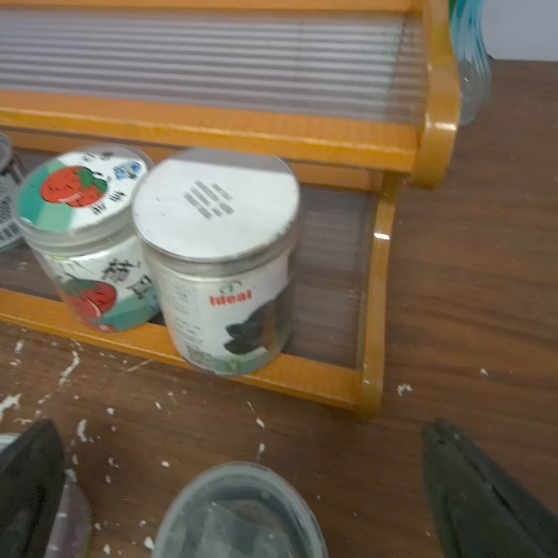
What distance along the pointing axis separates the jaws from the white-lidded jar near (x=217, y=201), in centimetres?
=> 11.0cm
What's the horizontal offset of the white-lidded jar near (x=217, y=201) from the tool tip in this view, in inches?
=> 0.4in to the left
